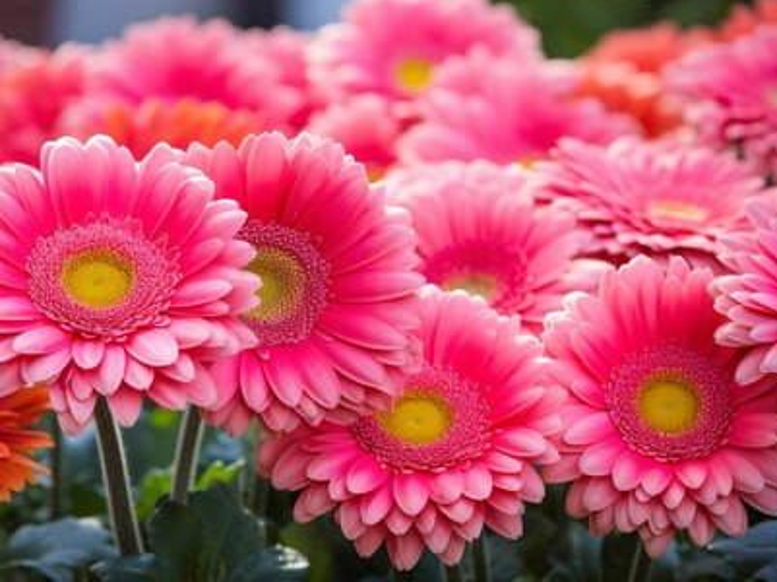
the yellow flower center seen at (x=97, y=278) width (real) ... 2 cm
